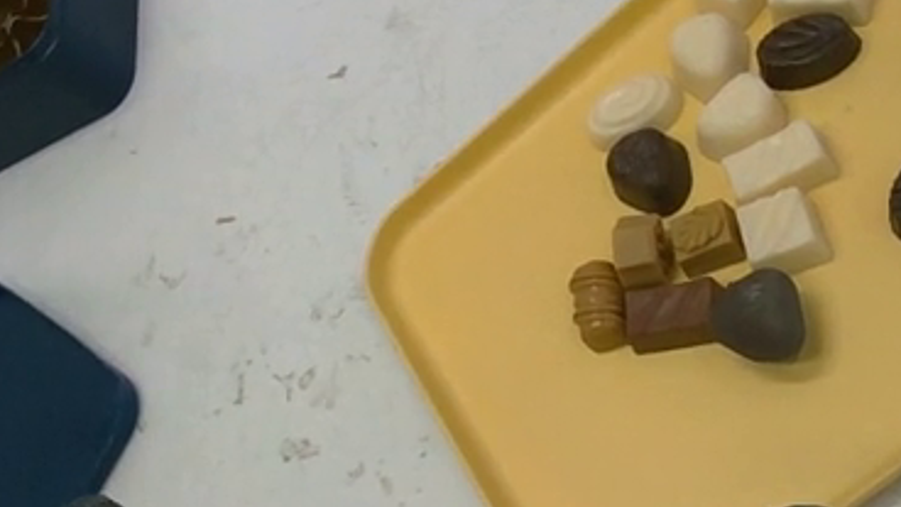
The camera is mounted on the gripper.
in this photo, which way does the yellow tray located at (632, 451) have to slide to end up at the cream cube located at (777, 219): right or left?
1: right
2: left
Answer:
1
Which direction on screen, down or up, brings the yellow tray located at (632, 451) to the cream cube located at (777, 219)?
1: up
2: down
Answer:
1
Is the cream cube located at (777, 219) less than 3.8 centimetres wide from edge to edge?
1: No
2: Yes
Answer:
2
